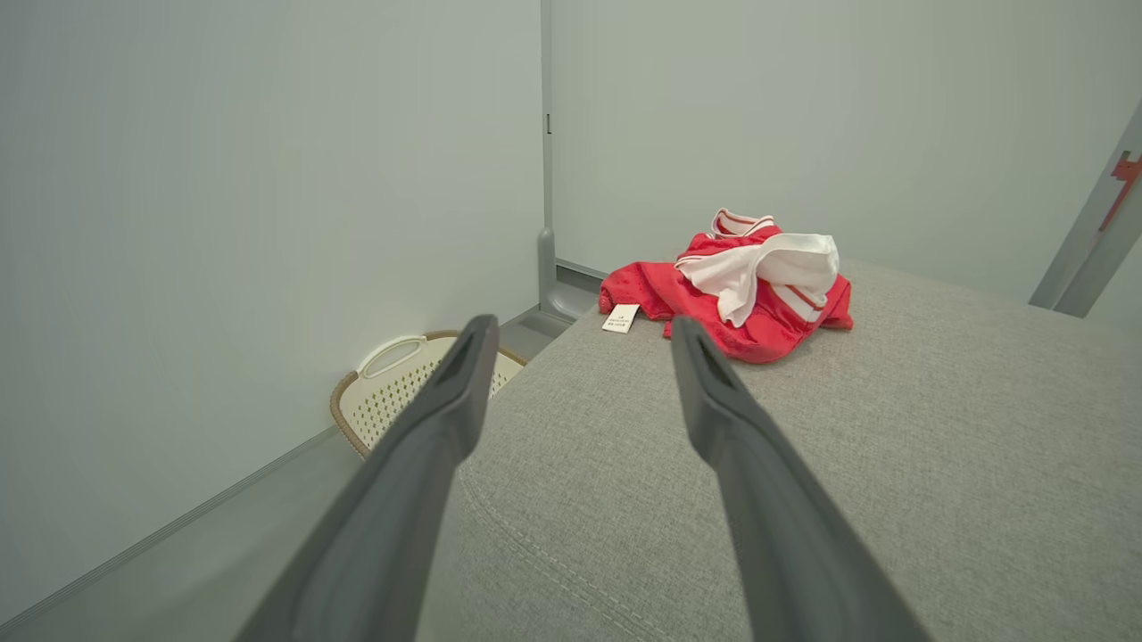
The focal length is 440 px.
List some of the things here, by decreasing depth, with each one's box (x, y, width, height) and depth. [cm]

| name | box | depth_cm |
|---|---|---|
| beige plastic laundry basket | [330, 331, 196, 126] | 60.2 |
| red jacket | [599, 210, 254, 154] | 33.2 |
| white cloth | [675, 209, 165, 118] | 30.6 |

